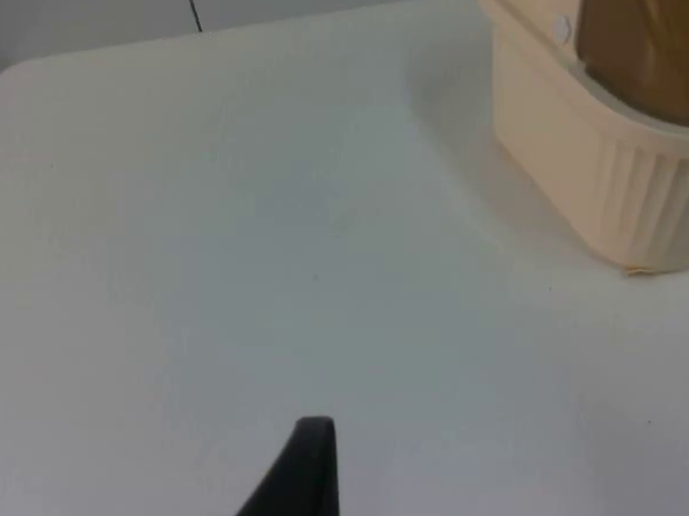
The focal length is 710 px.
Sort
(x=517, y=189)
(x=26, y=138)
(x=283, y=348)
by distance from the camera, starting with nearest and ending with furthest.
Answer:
(x=283, y=348) → (x=517, y=189) → (x=26, y=138)

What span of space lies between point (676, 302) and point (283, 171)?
0.31 meters

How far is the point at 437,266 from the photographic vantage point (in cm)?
50.6

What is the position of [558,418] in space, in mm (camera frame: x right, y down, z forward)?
(126, 94, 418)

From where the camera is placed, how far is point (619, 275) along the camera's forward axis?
0.48 m

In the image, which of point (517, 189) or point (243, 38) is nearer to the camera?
point (517, 189)

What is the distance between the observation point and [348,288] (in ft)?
1.64

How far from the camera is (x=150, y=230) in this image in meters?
0.56

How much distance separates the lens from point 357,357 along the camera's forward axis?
0.46m

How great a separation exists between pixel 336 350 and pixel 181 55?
407 mm

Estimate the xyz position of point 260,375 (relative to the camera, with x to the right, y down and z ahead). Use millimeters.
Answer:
(-54, 76, 459)

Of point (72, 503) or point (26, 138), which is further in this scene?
point (26, 138)

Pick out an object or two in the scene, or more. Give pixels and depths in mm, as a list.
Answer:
- round pivot (561, 27): 433 mm

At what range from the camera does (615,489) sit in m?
0.39

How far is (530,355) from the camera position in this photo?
449mm

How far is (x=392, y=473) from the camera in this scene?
0.41 m

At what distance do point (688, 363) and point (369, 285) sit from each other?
8.17 inches

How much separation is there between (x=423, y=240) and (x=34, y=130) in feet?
1.27
